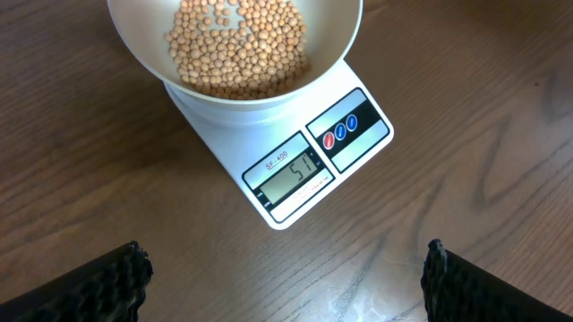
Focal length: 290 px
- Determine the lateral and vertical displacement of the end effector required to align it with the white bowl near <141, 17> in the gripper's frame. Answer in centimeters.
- Left: 10.5 cm, then up: 7.4 cm.
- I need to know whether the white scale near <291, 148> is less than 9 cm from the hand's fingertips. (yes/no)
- No.
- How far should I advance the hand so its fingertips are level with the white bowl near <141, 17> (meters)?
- 0.161 m.
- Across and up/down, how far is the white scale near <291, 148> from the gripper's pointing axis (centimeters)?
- Right: 0.2 cm, then down: 3.3 cm.
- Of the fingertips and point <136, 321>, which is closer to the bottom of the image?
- Point <136, 321>.
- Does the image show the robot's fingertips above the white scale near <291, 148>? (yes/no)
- No.
